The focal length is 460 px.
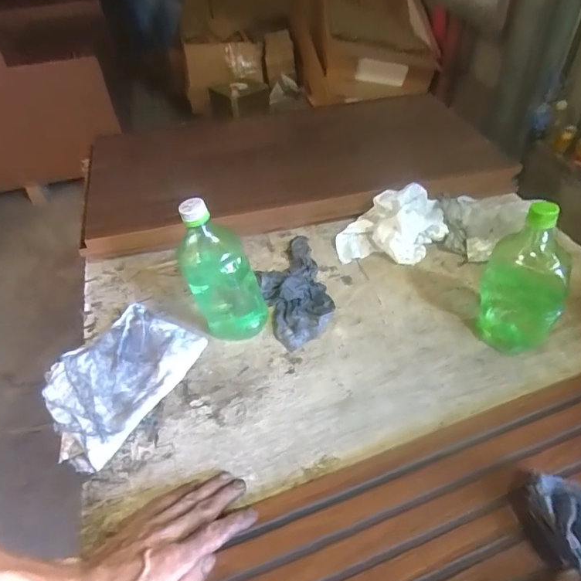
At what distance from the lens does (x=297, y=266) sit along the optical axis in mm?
707

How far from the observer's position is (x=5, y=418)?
1449 mm

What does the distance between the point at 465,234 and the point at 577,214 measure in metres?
1.049

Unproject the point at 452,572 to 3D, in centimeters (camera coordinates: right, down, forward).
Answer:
(14.5, 25.3, 40.7)

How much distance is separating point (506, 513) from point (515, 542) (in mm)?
26

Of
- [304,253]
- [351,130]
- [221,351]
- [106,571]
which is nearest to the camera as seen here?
[106,571]

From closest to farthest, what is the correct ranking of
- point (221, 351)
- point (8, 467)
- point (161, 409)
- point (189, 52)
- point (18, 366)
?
point (161, 409), point (221, 351), point (8, 467), point (18, 366), point (189, 52)

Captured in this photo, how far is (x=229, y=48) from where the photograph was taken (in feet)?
8.207

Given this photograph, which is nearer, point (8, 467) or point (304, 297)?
point (304, 297)

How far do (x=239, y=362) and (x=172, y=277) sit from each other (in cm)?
21.0

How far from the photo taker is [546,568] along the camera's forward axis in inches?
15.86

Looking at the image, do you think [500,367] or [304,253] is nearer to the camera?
[500,367]

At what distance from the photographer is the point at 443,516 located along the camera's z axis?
17.36 inches

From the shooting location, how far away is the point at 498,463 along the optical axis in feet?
1.561

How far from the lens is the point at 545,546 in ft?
1.358

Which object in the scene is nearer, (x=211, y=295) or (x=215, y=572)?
(x=215, y=572)

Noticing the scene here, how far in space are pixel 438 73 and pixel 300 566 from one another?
6.889ft

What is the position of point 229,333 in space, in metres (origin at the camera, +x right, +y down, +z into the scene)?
(-0.082, 0.058, 0.619)

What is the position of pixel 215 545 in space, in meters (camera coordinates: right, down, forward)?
(-0.066, 0.227, 0.407)

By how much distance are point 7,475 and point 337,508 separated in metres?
1.275

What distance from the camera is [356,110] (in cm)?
99.6

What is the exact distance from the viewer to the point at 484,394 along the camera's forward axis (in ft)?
1.802

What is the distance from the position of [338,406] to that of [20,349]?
1497 mm
